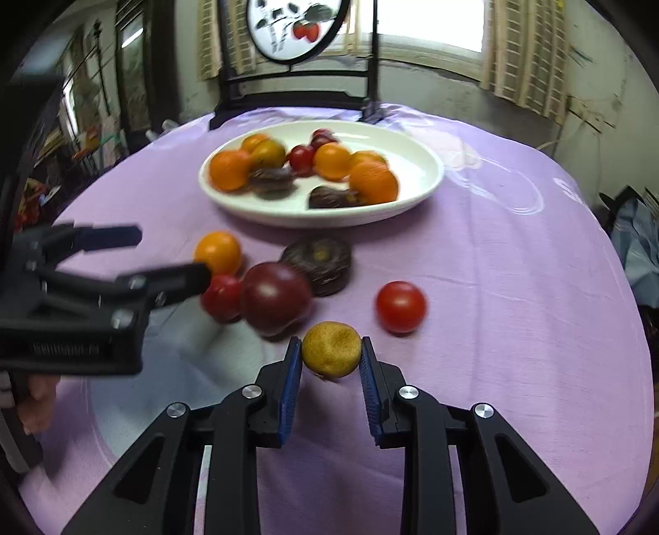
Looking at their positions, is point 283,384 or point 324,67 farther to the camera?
point 324,67

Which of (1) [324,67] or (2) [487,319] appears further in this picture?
(1) [324,67]

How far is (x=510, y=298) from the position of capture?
0.156 metres

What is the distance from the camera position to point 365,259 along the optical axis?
0.185 metres

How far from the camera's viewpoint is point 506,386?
0.380ft

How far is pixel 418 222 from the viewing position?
213mm

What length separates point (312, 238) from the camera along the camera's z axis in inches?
6.72

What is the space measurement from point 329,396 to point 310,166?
215 mm

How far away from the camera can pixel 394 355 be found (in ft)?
0.451

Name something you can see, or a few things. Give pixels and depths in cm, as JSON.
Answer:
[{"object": "dark plum", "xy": [275, 297], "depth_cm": 12.3}, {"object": "small yellow fruit", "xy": [332, 350], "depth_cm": 10.7}, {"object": "purple cloth", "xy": [515, 296], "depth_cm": 15.6}]

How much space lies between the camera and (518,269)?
17.2cm

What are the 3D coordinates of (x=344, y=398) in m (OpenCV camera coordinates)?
(0.007, 0.061, 0.122)

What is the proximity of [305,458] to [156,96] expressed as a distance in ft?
5.745

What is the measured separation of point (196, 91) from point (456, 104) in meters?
1.418

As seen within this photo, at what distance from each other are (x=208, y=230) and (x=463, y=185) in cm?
27.7

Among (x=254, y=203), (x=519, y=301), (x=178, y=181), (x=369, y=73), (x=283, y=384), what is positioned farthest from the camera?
(x=369, y=73)

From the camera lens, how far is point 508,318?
0.145 metres

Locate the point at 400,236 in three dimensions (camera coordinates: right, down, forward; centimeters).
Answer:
(5.7, -3.6, 20.1)
